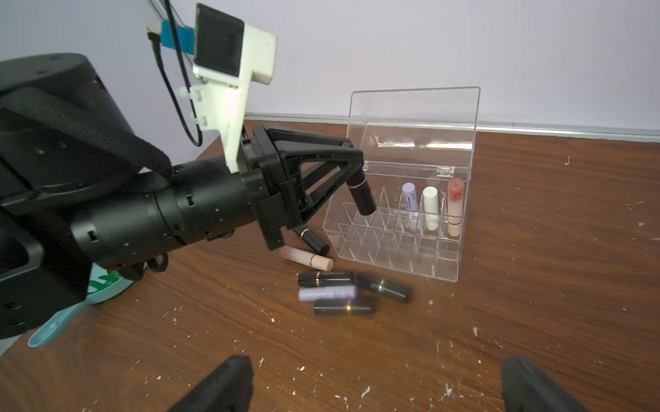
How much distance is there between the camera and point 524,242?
349mm

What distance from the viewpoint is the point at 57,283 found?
195 mm

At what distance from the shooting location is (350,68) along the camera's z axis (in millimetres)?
565

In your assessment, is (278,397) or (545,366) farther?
(278,397)

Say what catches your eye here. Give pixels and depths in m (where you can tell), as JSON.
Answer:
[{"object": "lilac-capped tube", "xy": [408, 196], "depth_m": 0.361}, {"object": "bench", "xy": [596, 307], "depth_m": 0.274}, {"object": "cream-white tube", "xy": [431, 208], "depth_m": 0.354}, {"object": "organizer", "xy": [447, 260]}, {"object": "glossy black lipstick", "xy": [361, 196], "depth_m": 0.282}]

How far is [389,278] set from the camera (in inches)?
14.97

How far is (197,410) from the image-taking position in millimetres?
73

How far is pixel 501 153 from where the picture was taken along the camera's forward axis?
46.5 cm

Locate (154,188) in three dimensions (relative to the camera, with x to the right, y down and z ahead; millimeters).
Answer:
(-118, -11, 207)

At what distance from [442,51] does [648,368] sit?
0.470 m

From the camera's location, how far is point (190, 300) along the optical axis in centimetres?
47.5

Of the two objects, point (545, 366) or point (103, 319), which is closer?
point (545, 366)

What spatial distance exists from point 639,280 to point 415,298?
0.259m

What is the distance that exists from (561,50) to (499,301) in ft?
1.153

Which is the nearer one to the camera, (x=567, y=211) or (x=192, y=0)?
(x=567, y=211)

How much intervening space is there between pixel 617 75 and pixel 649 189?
0.161 metres

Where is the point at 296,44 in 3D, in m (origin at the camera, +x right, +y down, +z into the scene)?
(-0.064, -0.312, 0.592)

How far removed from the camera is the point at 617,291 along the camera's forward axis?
276 millimetres
